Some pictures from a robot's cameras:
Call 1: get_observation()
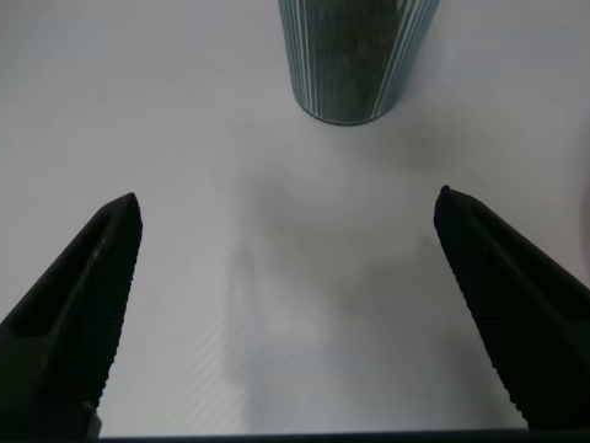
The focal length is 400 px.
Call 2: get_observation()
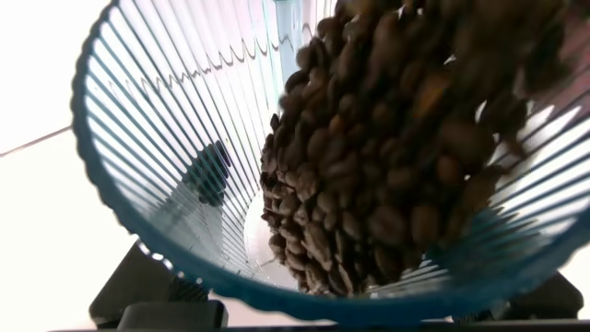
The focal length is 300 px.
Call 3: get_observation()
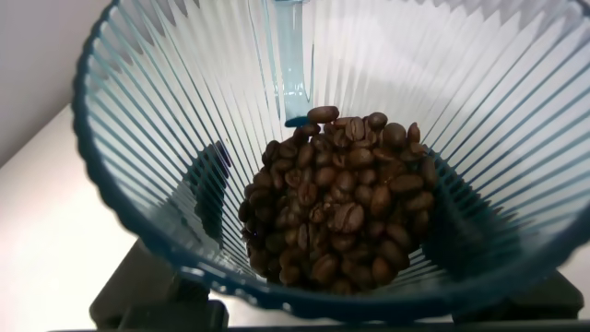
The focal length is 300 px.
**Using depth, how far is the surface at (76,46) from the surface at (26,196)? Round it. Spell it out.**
thirteen centimetres

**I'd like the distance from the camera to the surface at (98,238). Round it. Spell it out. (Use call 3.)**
seventeen centimetres

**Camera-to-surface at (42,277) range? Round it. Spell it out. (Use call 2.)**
twenty-four centimetres

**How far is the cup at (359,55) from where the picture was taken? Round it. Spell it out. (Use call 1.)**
twenty centimetres

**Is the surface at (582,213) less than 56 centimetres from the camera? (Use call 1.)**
yes

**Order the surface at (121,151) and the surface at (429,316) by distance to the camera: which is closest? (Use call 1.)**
the surface at (429,316)

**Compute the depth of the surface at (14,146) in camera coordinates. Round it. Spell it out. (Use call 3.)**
twenty-two centimetres

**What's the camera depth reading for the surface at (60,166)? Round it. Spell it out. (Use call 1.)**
twenty-six centimetres

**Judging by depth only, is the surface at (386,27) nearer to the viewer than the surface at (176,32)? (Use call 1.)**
yes

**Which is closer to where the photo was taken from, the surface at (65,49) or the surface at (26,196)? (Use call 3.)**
the surface at (26,196)

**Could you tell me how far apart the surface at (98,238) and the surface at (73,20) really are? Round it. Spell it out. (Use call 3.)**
eighteen centimetres

